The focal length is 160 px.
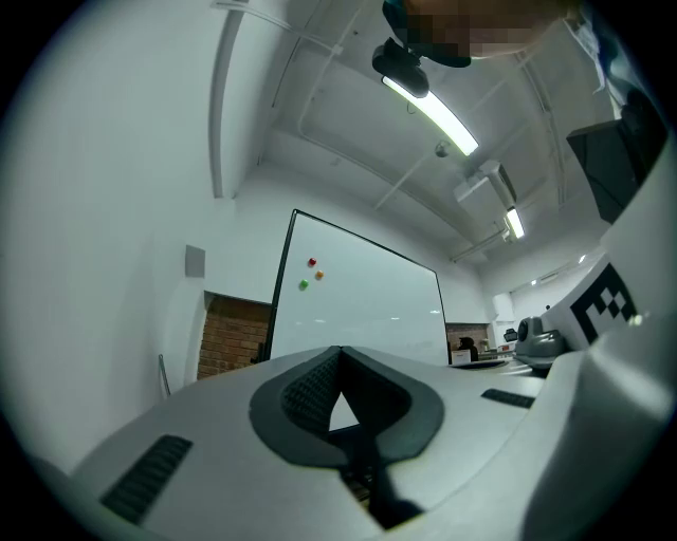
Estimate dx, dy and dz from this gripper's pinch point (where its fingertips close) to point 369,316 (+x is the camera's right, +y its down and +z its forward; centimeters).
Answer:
(12.5, 14.9, 57.0)

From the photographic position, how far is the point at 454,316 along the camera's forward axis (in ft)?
7.70

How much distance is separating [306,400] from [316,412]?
0.01 meters

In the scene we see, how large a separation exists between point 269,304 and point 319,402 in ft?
4.08

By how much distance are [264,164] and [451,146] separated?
7.403ft

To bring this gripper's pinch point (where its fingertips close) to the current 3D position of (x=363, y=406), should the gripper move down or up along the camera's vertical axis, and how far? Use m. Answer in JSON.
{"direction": "down", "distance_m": 0.022}

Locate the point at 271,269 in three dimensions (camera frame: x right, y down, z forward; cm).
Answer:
(-55.3, -0.5, 123.6)

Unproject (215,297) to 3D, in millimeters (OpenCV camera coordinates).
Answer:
(-963, 209, 1048)

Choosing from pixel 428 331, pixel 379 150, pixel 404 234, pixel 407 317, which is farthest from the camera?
pixel 404 234

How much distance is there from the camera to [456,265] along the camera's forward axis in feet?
10.32

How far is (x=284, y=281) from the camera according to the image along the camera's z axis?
541mm

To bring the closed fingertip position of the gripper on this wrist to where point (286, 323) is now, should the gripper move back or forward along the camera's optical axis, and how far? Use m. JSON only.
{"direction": "forward", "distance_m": 0.381}

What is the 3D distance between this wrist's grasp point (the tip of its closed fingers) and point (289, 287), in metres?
0.47

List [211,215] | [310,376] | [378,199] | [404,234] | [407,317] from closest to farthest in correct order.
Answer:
1. [310,376]
2. [407,317]
3. [211,215]
4. [378,199]
5. [404,234]

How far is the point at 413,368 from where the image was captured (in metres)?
0.07

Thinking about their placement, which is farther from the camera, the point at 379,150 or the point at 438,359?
the point at 379,150

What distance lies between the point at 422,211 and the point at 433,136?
3.828 feet

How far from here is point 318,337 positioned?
531mm

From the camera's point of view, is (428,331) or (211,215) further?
(211,215)

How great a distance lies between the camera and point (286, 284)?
1.772 ft

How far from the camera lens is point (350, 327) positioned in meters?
0.61

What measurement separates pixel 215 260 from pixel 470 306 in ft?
13.89

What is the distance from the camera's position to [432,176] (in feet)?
6.20

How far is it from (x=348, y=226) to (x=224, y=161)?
136.9 centimetres

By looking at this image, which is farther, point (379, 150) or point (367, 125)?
point (379, 150)

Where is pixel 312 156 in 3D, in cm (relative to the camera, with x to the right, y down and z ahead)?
(-31.7, -134.3, 163.4)

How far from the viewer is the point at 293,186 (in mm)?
1671
